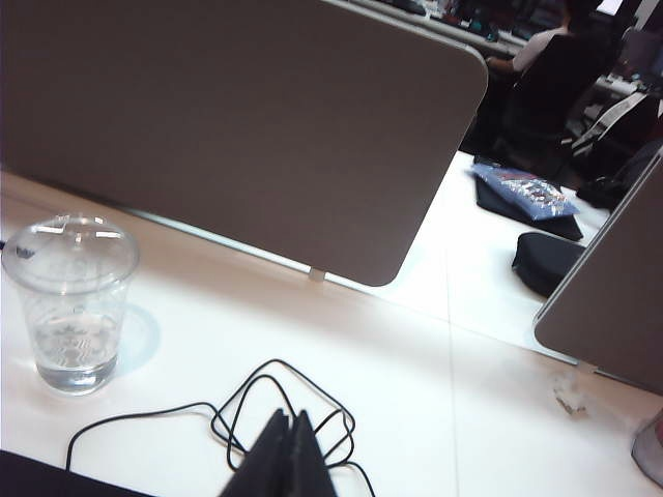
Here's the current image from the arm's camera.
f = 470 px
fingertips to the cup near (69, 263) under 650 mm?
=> Yep
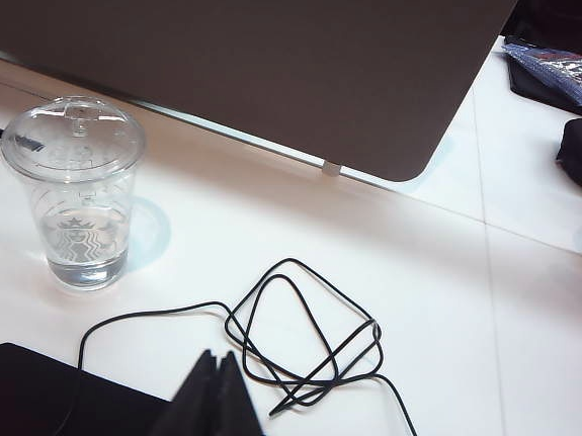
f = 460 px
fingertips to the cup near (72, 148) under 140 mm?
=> Nope
